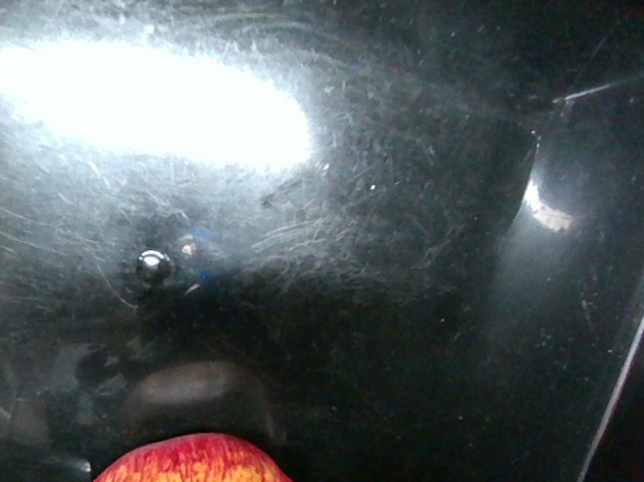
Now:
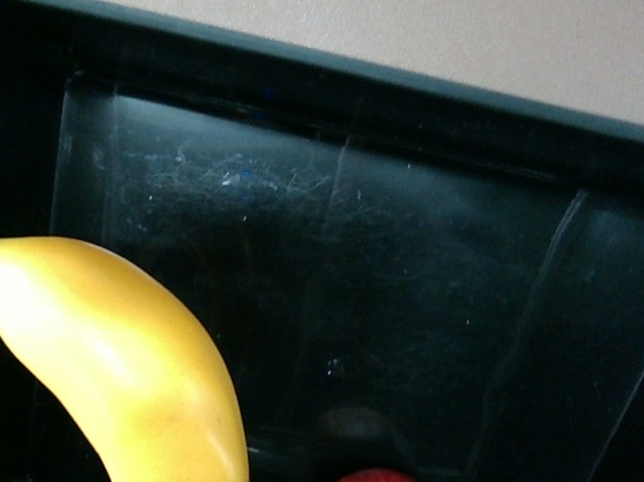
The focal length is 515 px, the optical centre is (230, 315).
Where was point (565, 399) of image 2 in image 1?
[537, 331]
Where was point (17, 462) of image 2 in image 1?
out of view
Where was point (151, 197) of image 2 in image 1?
out of view
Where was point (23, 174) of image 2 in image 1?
out of view
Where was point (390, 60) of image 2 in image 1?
out of view
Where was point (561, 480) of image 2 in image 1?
[536, 476]
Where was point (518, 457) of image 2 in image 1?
[467, 436]
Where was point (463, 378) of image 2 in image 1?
[369, 290]
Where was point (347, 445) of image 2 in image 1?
[181, 413]
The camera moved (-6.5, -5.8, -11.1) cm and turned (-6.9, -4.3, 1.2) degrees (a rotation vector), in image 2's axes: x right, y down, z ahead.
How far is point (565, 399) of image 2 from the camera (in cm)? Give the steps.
In image 1: (537, 331)
Lens distortion: small
Without the rotation = (537, 331) rotated by (6.9, 4.3, -1.2) degrees = (593, 261)
Shift in y = 261 - 399 = -138 px
Pixels from centre = 261 - 315 = -54 px
Depth = (focal length · move down - pixels from centre · move ahead) / shift = (515 · (-5.8) - (-54) · (-11.1)) / (-138) = (-2987 - 599.4) / (-138) = -3586.4 / (-138) = 26.0 cm
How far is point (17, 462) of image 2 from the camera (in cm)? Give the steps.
In image 1: out of view, so can't triangulate
Estimated depth ≈ 27.2 cm
